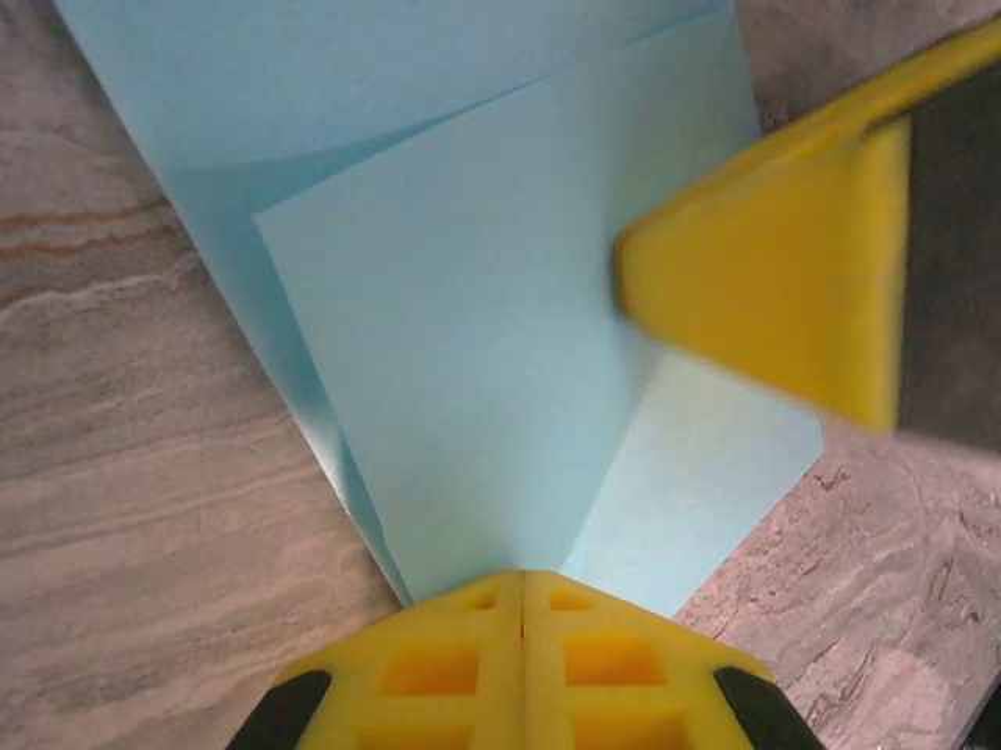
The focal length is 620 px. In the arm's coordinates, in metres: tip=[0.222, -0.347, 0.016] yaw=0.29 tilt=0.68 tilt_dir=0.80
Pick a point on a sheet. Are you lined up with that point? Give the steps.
Sheet: pixel (470, 313)
Spot straight below the gripper: (510, 601)
Error right in the picture ≈ -0.008 m
Error up in the picture ≈ 0.044 m
Picture right, in the arm's axes = (cos(yaw), sin(yaw)) = (cos(0.29), sin(0.29)) = (0.958, 0.286)
Picture up, in the arm's axes = (-sin(yaw), cos(yaw)) = (-0.286, 0.958)
Move = error right × picture right + error up × picture up = -0.008 × (0.958, 0.286) + 0.044 × (-0.286, 0.958) = (-0.020, 0.040) m
New position = tip + move = (0.222, -0.347) + (-0.020, 0.040) = (0.202, -0.307) m
Distance to move = √((-0.020)² + 0.040²) = 0.045 m
Lined up (within 0.02 m)? 0.045 ≥ 0.02, so no
